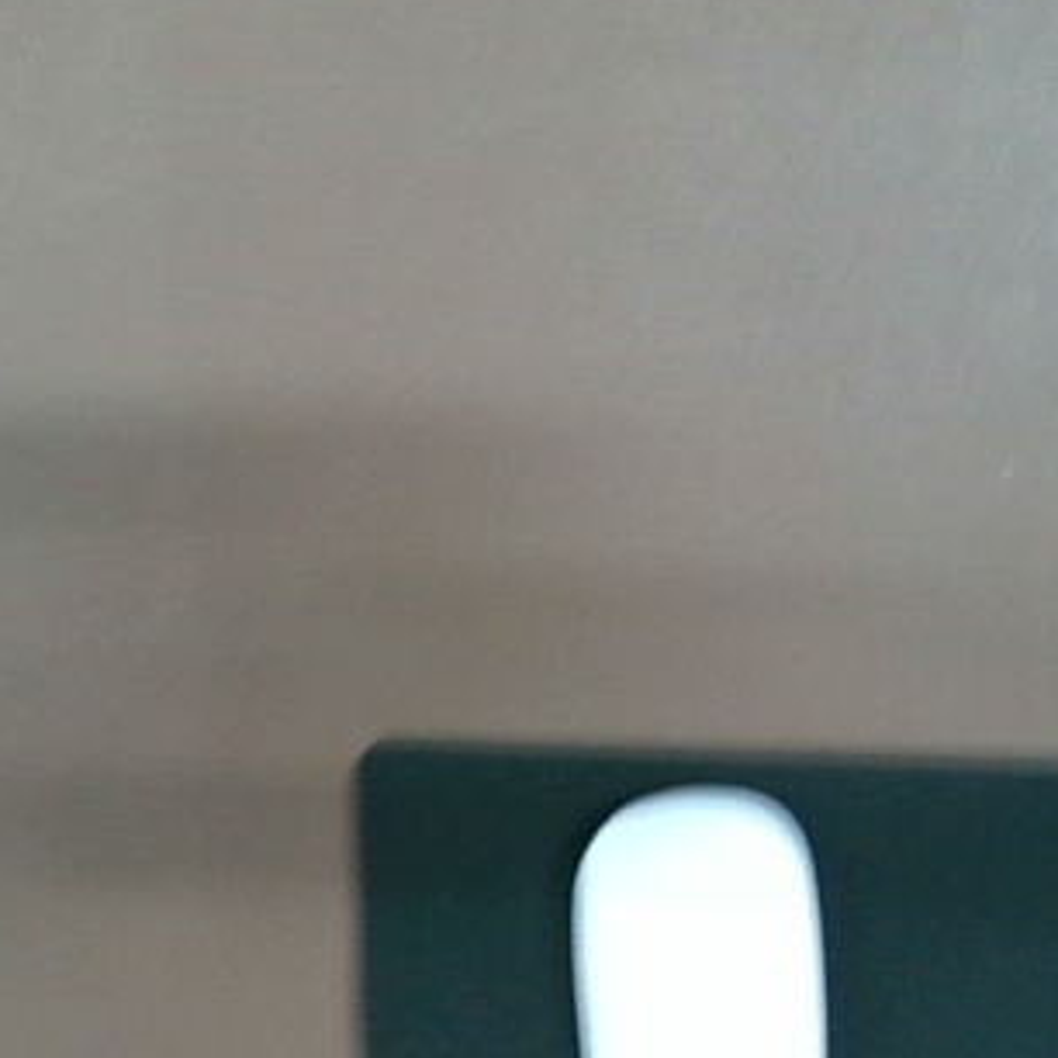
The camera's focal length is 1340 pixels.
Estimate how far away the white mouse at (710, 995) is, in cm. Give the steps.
True size ≈ 6.1 cm
Endpoints: (580, 1006), (825, 986)
Size in pixels = √((825 - 580)² + (1006 - 986)²) = 246 px
Distance from the camera = focal length × true size / size in pixels = 1340 × 6.1 / 246 = 33.2 cm
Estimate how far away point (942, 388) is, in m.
0.307
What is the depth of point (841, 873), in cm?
34.2
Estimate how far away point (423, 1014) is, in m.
0.363
